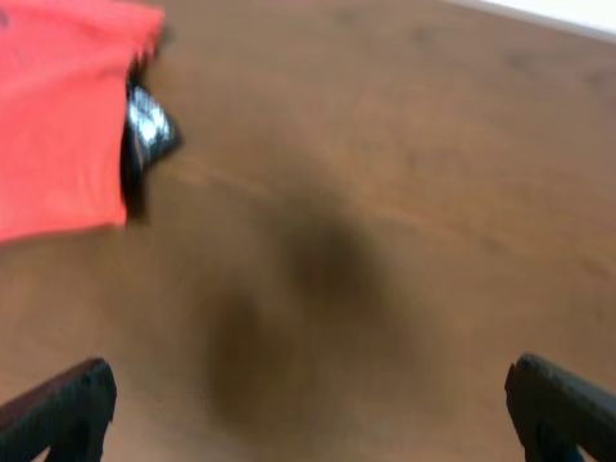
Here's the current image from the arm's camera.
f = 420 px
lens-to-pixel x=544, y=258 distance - 33.3 cm
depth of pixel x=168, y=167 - 33.1 cm
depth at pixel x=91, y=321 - 26.7 cm
